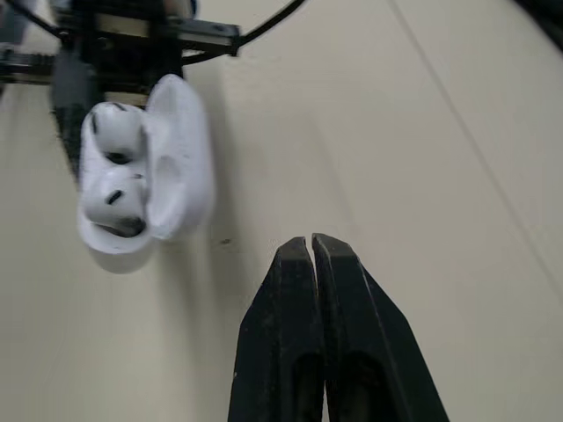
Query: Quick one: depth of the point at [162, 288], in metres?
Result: roughly 0.206 metres
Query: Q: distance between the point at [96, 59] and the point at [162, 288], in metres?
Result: roughly 0.127 metres
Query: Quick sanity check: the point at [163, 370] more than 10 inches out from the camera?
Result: no
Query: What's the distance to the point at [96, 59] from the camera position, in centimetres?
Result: roughly 14.6 centimetres
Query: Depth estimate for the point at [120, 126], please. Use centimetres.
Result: roughly 9.9 centimetres
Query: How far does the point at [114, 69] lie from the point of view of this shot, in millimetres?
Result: roughly 151 millimetres
